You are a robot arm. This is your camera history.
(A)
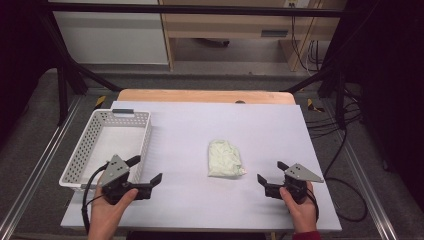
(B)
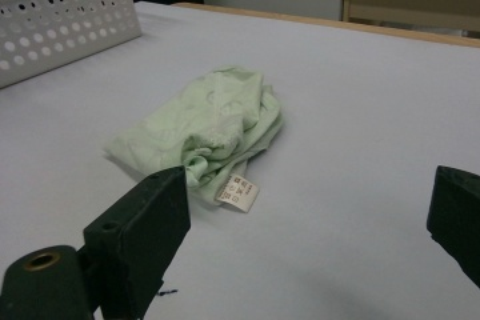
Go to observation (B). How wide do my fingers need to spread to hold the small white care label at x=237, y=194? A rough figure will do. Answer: About 0.02m
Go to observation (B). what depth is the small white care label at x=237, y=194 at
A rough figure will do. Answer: About 0.18m
